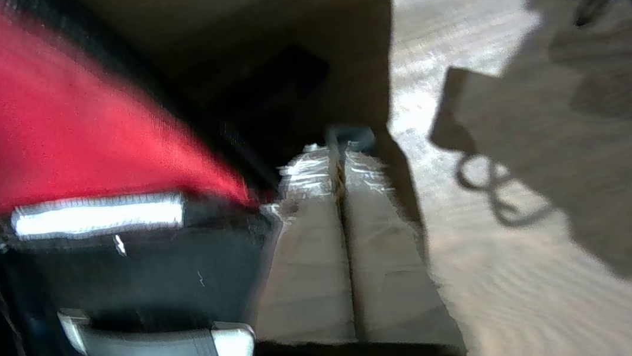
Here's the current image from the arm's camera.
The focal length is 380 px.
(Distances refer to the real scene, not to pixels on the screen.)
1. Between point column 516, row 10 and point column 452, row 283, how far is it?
22.8 cm.
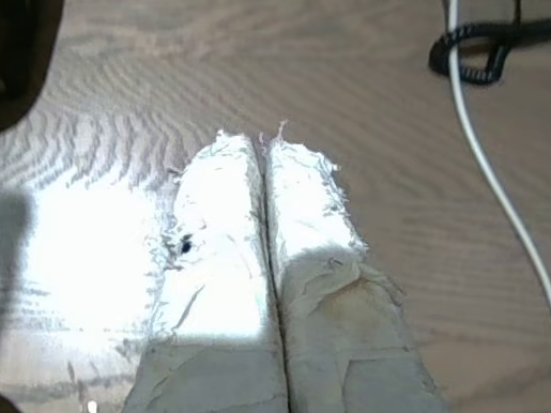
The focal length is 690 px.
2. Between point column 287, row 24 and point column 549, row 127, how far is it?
27.2 cm.
